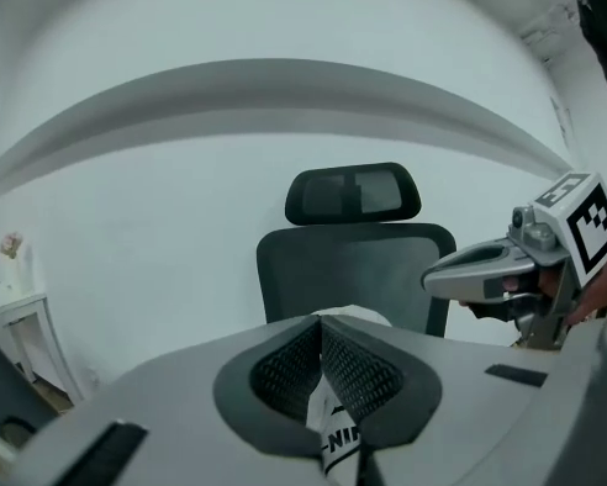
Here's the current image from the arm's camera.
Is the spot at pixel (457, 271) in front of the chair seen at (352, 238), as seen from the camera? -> yes
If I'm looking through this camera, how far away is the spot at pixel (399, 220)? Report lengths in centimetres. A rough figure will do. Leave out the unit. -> 45
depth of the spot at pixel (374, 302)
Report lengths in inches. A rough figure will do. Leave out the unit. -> 19
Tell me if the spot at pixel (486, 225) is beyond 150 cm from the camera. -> no
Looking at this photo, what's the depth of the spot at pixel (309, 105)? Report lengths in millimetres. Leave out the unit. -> 512
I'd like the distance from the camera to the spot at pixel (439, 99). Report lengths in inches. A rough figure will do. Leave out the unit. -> 18
